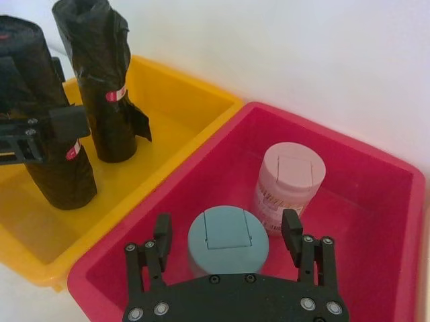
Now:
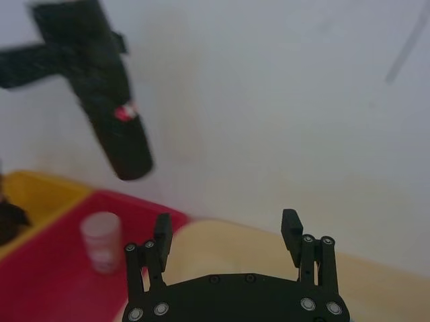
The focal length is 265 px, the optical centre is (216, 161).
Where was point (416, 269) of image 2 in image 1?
out of view
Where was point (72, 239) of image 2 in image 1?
[219, 174]
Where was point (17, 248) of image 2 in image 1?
[166, 185]
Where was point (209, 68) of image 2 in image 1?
out of view
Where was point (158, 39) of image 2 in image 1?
out of view
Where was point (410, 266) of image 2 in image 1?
out of view
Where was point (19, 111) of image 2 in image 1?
out of view
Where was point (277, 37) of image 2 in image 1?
out of view
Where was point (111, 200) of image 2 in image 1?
[276, 122]
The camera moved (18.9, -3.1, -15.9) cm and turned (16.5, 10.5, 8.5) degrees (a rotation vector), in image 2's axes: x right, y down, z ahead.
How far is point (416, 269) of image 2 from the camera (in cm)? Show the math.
In image 1: out of view, so can't triangulate
Depth by eye ≈ 32.1 cm
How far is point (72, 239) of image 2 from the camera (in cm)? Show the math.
In image 1: (219, 174)
Lens distortion: small
Corrected for the turn = (219, 174) rotated by (-16.5, -10.5, -8.5) degrees = (177, 258)
Parallax in x = 177 - 72 = 105 px
Pixels from centre = 177 - 216 = -39 px
Depth = (focal length * move right - pixels from centre * move ahead) / parallax = (265 * 18.9 - (-39) * (-15.9)) / 105 = (5008.5 - 620.1) / 105 = 4388.4 / 105 = 41.8 cm
